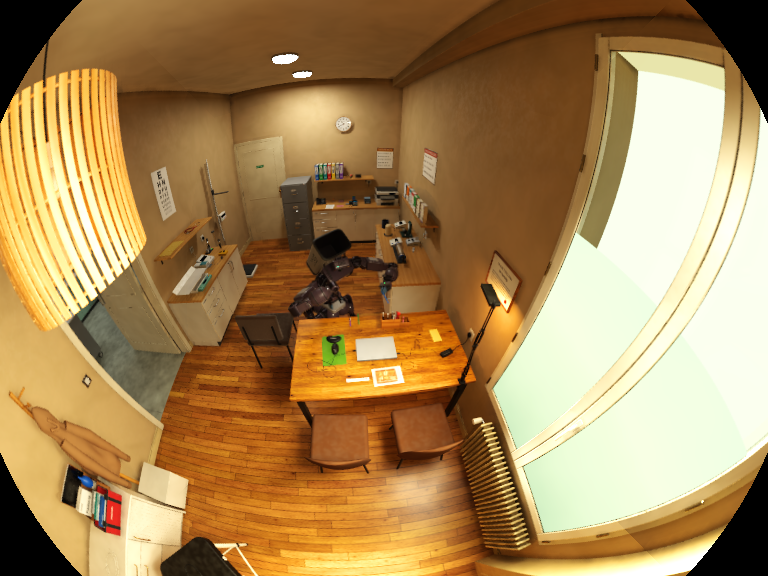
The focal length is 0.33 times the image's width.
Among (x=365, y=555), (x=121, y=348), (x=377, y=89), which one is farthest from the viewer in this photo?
(x=377, y=89)

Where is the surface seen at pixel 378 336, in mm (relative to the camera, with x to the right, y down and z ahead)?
(-46, 403, 2062)

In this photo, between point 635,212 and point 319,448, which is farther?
point 635,212

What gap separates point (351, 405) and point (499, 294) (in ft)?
5.716

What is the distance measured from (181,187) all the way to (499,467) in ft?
14.419

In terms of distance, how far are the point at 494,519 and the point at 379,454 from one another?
1152mm

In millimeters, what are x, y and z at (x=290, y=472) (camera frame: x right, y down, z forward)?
(-822, 1621, 1690)

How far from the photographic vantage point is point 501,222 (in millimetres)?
1443

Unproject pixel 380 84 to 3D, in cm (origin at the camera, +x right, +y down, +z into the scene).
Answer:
(-6.2, -361.0, 344.6)

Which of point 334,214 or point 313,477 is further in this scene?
point 334,214

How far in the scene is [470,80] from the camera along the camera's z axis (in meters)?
1.437

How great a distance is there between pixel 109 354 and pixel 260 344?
10.583 ft

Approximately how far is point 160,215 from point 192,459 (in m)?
2.672

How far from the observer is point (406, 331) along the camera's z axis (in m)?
2.117

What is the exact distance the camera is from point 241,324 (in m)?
2.043

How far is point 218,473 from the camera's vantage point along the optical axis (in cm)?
152.1

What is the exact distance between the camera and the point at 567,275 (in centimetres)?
88.7

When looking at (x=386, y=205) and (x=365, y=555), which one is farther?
(x=386, y=205)

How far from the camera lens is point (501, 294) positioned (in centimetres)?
148.7

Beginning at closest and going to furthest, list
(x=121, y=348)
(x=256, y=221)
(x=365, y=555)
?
1. (x=365, y=555)
2. (x=121, y=348)
3. (x=256, y=221)

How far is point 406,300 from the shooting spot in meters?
2.760

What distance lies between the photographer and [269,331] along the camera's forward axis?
2134 millimetres

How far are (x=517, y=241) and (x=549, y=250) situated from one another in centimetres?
27.9
